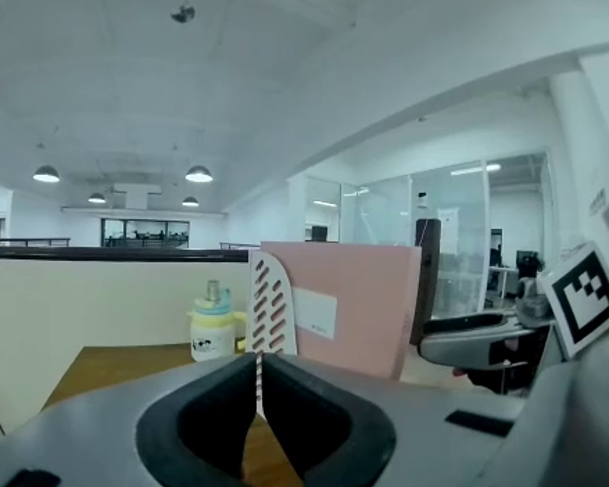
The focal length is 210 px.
**Question:** What's the straight distance from the file holder itself @ <271, 305> over to the spot at pixel <224, 165> in feet? Number only.
**Answer:** 17.9

**Question:** What's the straight distance from the spot at pixel <61, 322> over to the spot at pixel <243, 125> in feet? Number only.
**Answer:** 14.2

**Question:** What's the straight distance from the spot at pixel <140, 164> over to the spot at pixel <153, 192> in feet? Number only.
**Answer:** 2.8

**Question:** What's the straight distance from the spot at pixel <68, 278> over to the spot at pixel <107, 318> in feet? Number only.
**Answer:** 0.5

